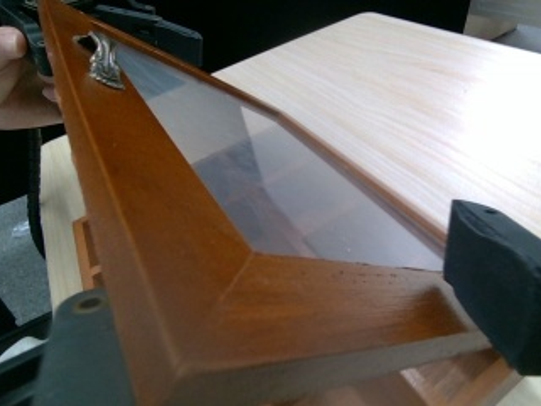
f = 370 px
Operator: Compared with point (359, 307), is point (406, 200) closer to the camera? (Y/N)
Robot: N.
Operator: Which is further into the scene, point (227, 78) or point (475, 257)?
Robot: point (227, 78)
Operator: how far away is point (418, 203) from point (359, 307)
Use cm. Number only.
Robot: 25.7
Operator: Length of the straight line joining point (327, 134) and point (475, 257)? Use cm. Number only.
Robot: 33.6
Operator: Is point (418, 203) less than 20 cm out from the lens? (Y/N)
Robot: N.
